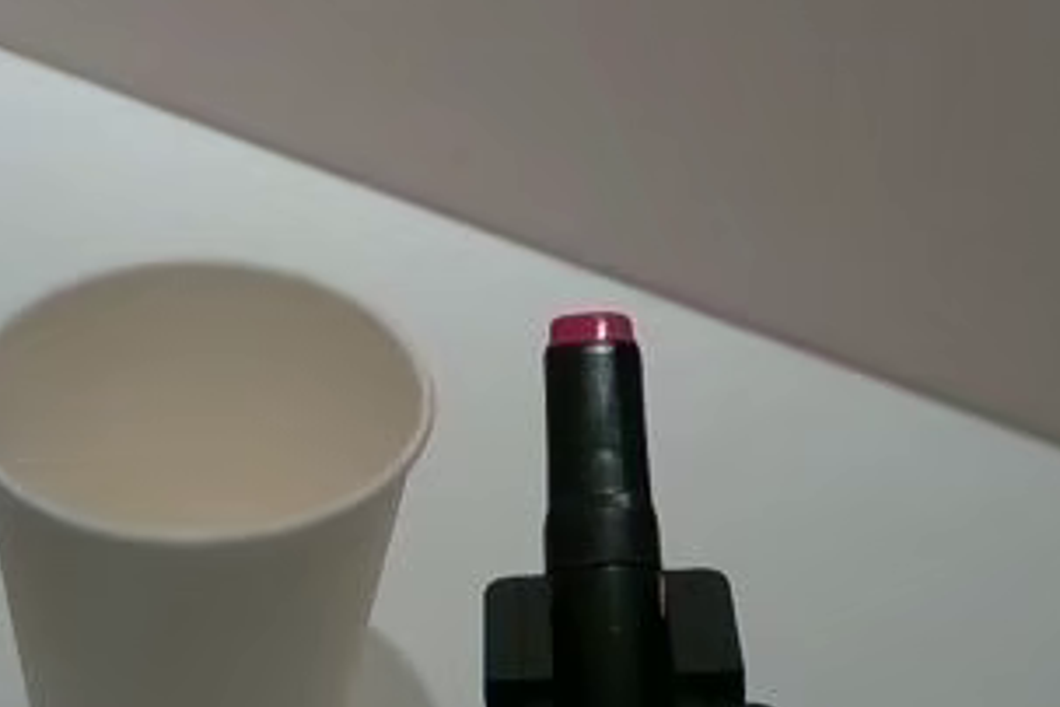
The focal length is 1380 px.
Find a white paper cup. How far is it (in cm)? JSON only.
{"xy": [197, 435], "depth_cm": 29.9}
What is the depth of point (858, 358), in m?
0.506
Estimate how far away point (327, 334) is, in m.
0.295
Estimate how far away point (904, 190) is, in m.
0.470
